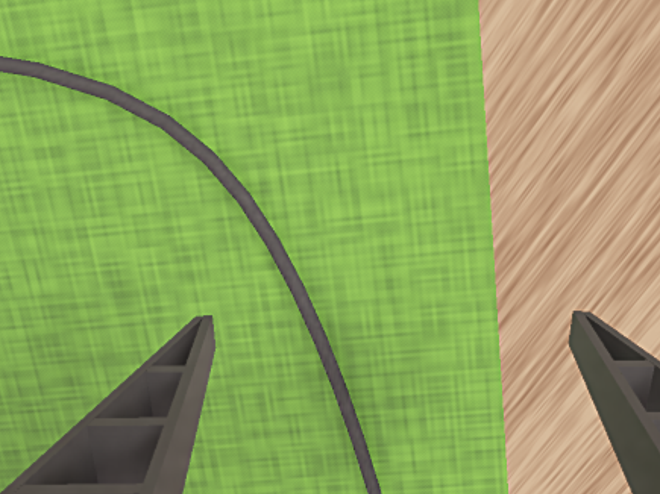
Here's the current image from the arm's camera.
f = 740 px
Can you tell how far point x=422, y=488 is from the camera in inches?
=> 9.6
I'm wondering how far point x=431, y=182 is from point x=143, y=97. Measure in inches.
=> 3.3
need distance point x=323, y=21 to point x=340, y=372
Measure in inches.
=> 4.1
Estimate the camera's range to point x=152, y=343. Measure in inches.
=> 9.2
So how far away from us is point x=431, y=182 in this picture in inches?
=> 8.3
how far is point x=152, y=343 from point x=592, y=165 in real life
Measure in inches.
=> 5.6
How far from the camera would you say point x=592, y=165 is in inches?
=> 8.1
